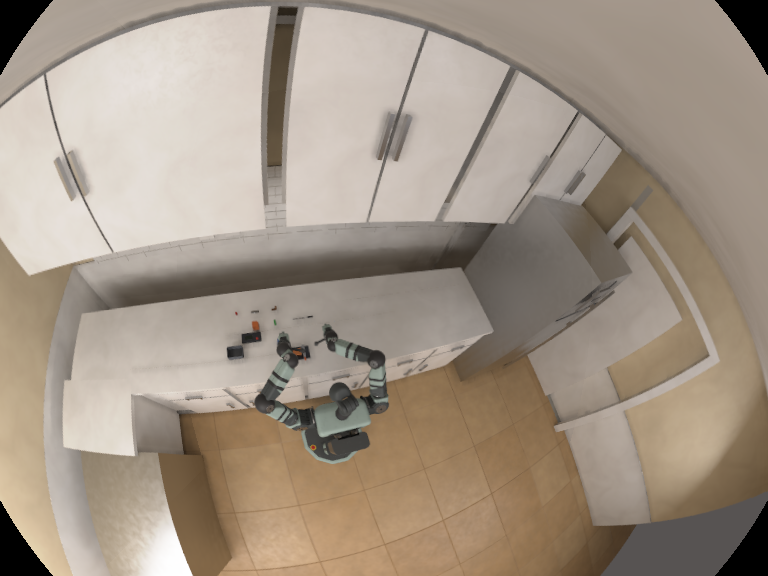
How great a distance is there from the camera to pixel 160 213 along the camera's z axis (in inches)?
35.16

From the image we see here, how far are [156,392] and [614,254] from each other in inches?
141.31

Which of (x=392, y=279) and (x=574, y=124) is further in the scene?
(x=392, y=279)

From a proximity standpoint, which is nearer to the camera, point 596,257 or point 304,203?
point 304,203

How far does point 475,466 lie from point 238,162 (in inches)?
124.73

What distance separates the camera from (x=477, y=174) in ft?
4.452

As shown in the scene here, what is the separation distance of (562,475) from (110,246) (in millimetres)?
4845

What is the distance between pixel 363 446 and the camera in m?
1.118

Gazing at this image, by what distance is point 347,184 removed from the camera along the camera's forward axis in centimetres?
118.7

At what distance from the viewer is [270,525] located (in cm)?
149.4

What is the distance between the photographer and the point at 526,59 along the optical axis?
0.555 m

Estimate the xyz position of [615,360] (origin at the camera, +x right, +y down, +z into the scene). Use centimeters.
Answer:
(242.8, 76.1, 194.9)

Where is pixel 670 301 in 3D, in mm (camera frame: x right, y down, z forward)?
(2581, 122, 1365)

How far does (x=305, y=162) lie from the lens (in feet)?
3.322

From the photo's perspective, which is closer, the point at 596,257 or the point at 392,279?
the point at 596,257

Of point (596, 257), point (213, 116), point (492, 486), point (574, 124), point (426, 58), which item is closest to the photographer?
point (213, 116)

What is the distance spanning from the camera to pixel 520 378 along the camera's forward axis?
2.992 m

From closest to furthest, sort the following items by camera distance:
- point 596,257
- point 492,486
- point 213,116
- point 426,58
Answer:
1. point 213,116
2. point 426,58
3. point 596,257
4. point 492,486

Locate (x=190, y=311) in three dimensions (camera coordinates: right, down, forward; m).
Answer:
(-1.423, 0.173, 1.579)

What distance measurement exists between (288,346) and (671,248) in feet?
10.408

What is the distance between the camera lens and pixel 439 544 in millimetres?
1669

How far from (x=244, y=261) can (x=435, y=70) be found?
2.166 meters

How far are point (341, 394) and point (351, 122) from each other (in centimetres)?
109.0
